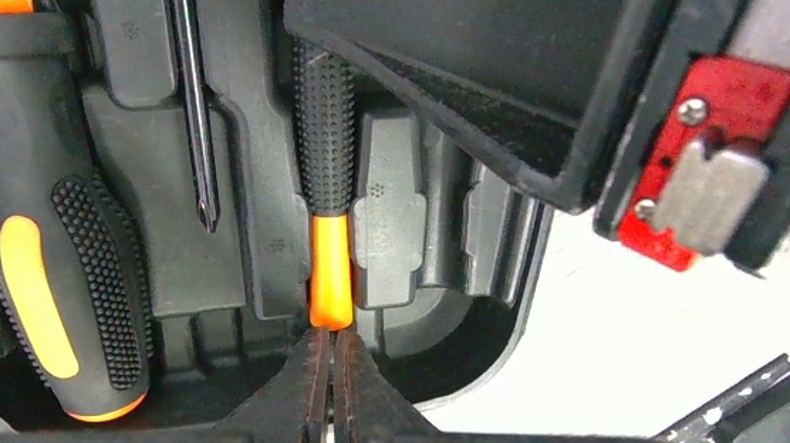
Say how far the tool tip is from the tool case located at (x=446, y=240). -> 4.1 centimetres
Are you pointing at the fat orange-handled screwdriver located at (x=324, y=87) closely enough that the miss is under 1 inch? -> no
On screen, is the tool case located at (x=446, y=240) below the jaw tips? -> no
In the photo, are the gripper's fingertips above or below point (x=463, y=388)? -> above
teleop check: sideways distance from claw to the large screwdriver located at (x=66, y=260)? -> left by 5.5 centimetres
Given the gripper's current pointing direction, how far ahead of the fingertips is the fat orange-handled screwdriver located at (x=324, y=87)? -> 2.6 centimetres
